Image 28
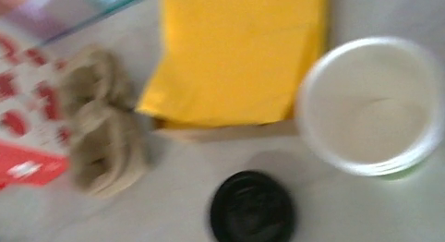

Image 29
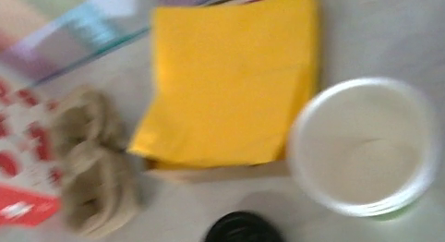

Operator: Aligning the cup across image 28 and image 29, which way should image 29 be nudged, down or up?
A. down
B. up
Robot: B. up
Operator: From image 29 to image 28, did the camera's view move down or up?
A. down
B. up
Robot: A. down
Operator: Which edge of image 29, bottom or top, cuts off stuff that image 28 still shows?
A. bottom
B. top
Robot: A. bottom
